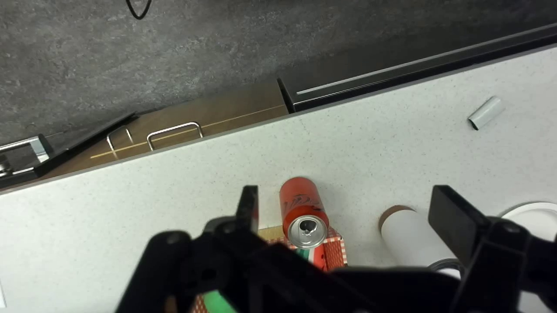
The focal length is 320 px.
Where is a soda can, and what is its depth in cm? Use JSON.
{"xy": [304, 216], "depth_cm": 43.7}
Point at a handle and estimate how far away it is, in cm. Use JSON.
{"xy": [149, 141], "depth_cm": 63.5}
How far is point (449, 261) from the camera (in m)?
0.412
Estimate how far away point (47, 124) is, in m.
1.413
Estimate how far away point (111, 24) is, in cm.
128.7
